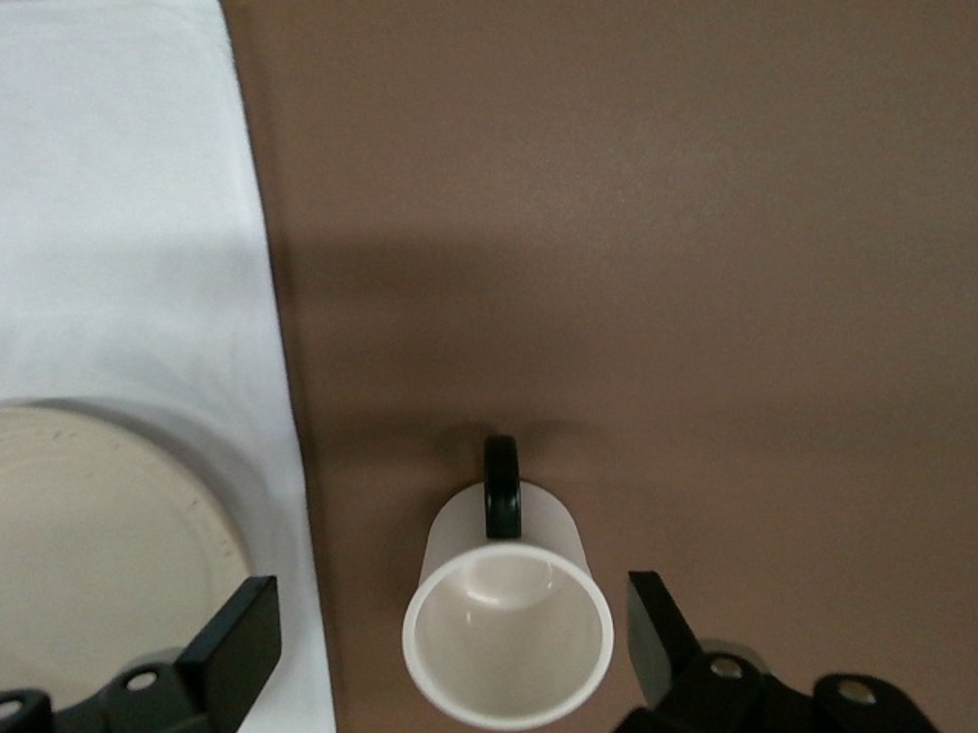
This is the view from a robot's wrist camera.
1. Would the gray plate at column 92, row 536 sit on the left once the photo is rotated through 180 degrees?
no
2. Which image direction, right or left, takes a centred tool away from the gray plate at column 92, row 536?
right
